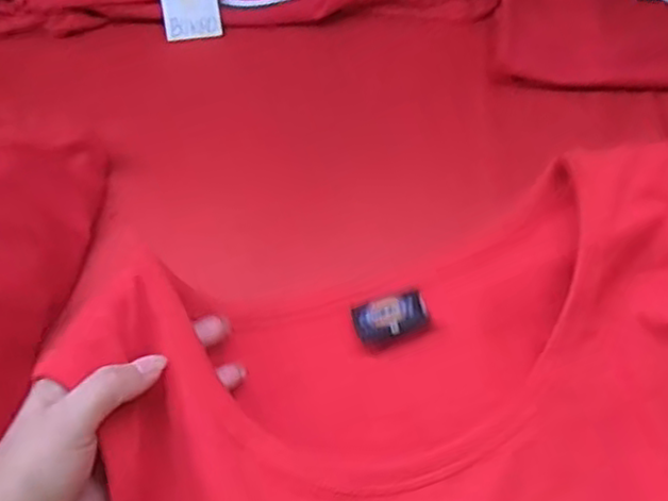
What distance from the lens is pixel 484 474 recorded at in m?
0.369

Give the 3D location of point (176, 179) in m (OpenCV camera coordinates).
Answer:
(-0.133, -0.060, 0.629)

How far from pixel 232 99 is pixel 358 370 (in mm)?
370

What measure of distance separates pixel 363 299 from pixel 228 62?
0.369 m

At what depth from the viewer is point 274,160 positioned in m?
0.641

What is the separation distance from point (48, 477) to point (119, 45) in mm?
511

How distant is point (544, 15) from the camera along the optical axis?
645 millimetres

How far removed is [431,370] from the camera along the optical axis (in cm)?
39.1

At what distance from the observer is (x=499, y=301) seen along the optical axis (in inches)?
15.85

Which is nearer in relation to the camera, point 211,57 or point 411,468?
point 411,468

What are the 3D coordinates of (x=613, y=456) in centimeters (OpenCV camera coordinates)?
(14.1, 10.4, 37.5)

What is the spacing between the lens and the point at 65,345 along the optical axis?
1.215ft

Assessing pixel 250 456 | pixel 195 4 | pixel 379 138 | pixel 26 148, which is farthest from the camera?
pixel 195 4

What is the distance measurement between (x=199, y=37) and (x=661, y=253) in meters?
0.491

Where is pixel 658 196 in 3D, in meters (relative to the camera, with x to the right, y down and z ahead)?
(0.176, -0.029, 0.403)

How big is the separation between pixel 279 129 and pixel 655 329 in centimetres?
37.9

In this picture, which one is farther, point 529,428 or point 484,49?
point 484,49

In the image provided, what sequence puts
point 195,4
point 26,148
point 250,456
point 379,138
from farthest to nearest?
1. point 195,4
2. point 379,138
3. point 26,148
4. point 250,456

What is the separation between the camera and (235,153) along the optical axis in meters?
0.647

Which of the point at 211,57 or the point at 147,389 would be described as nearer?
the point at 147,389

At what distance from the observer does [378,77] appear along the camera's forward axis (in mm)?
673

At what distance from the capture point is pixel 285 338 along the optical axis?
40.8 centimetres

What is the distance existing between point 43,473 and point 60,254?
0.834 feet
